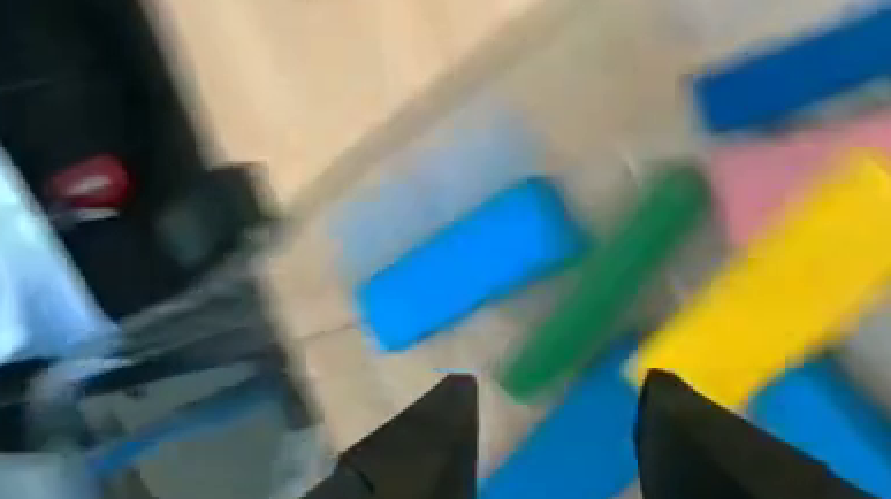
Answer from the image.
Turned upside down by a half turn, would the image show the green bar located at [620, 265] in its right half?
no

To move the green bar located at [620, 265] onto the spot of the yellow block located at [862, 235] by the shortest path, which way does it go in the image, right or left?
right

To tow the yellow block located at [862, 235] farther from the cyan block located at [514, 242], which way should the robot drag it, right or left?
right

